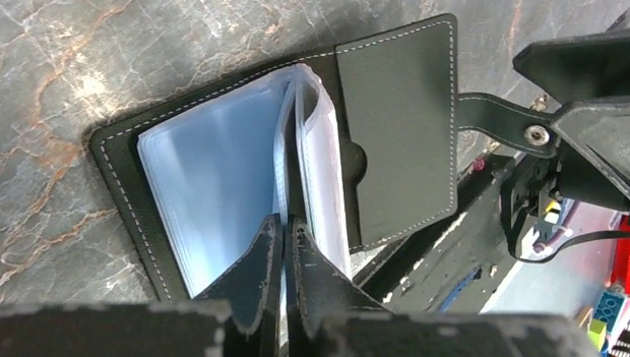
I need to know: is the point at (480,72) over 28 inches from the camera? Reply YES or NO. NO.
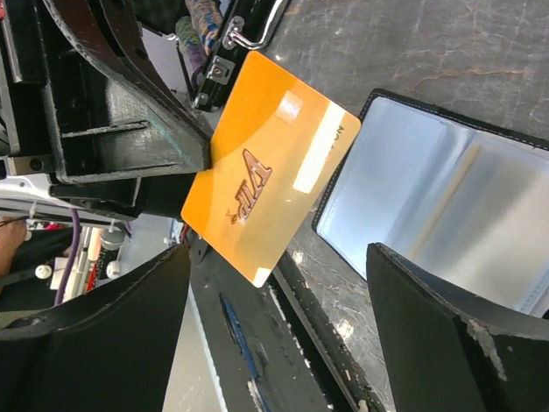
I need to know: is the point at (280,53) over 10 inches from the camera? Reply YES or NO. YES.
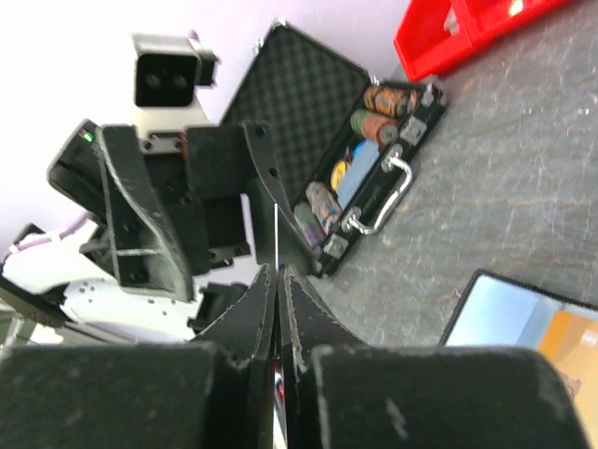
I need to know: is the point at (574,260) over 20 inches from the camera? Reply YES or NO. NO.
